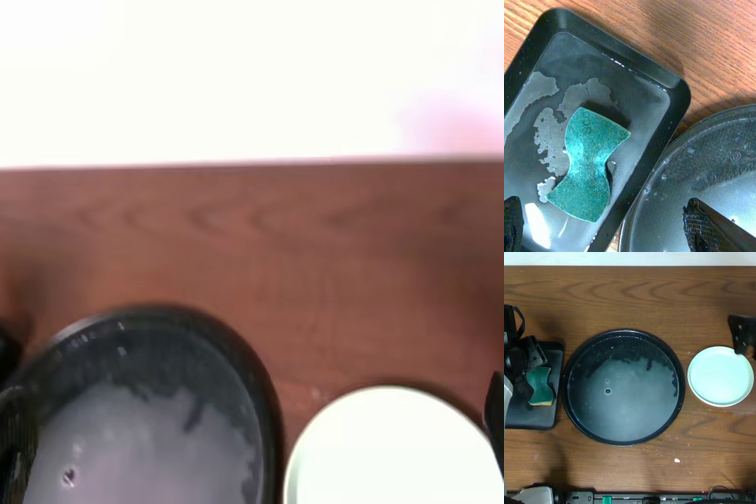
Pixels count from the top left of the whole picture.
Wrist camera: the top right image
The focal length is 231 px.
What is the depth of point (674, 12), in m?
0.29
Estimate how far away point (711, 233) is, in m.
0.07
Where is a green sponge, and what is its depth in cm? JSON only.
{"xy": [588, 163], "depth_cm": 25.7}
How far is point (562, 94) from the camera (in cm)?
28.4
